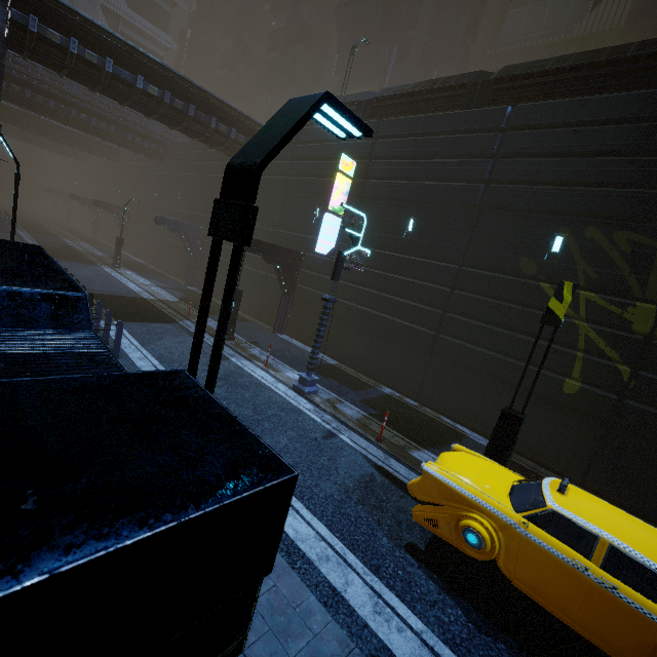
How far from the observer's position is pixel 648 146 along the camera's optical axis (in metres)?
9.59

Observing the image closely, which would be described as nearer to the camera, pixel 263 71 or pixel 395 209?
pixel 395 209

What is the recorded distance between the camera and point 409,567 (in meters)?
5.71

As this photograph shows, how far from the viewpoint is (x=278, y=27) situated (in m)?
41.1

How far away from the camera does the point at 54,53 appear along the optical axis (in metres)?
14.4

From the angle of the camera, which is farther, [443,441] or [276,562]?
[443,441]

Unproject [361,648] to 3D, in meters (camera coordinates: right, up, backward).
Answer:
(0.43, -4.16, -4.28)

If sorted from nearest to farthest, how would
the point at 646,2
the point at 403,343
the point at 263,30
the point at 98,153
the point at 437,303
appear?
1. the point at 437,303
2. the point at 403,343
3. the point at 646,2
4. the point at 98,153
5. the point at 263,30

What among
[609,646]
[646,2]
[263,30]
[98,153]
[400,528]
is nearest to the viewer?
[609,646]

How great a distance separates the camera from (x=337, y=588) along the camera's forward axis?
16.4 ft

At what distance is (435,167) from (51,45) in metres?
17.4

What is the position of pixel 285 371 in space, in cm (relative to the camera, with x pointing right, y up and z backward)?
(-177, -177, -1366)

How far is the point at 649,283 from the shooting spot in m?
9.62

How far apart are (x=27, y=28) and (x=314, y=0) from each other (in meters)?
36.2

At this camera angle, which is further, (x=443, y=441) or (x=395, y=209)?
(x=395, y=209)

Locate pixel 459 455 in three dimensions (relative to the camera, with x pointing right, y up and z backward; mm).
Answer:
(2602, -2521, -6531)

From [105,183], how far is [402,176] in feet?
157

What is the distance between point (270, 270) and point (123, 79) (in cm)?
1169

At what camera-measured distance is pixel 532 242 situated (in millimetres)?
11617

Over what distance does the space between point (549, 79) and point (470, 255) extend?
652 cm

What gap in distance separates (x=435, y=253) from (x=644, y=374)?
781 cm

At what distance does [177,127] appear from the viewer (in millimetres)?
19438

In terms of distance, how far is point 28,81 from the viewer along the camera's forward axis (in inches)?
931
